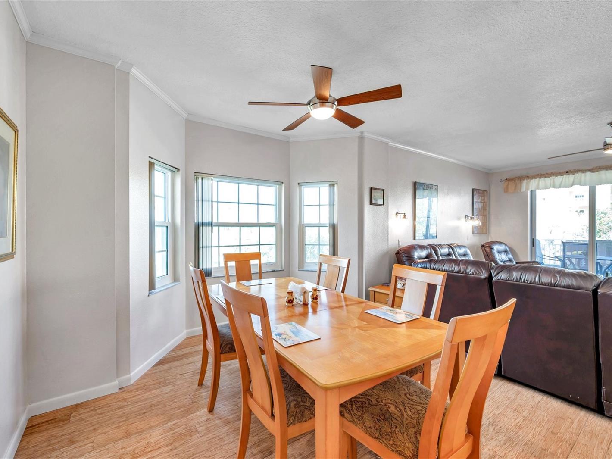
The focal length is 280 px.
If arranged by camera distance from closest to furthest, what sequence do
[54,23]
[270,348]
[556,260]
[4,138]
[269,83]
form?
[270,348] < [4,138] < [54,23] < [269,83] < [556,260]

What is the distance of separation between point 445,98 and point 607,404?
2.81 m

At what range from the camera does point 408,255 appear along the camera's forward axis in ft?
14.3

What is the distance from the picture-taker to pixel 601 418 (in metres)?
2.09

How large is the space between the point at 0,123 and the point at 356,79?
2.46m

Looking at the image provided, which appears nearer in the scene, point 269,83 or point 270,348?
point 270,348

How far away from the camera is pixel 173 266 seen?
3.21 meters

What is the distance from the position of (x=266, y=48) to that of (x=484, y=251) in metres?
5.61

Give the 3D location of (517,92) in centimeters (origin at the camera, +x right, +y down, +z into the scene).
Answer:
(206, -134, 289)

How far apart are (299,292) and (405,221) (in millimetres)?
3425

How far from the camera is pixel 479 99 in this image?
3058 mm

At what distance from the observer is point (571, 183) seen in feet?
19.0

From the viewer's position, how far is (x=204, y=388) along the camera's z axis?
7.61 feet

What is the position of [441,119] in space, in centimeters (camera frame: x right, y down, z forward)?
(168, -137, 364)

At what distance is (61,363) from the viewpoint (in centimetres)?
198

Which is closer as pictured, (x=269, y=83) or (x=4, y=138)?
(x=4, y=138)

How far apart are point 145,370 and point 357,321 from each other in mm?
2090

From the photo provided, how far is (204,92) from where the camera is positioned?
110 inches

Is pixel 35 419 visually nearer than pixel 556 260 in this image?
Yes

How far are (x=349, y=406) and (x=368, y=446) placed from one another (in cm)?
16

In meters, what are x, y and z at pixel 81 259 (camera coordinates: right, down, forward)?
(-1.69, 0.22, 2.06)

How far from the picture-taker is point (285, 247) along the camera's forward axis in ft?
14.0

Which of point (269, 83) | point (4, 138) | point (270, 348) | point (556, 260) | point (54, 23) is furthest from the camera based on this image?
point (556, 260)
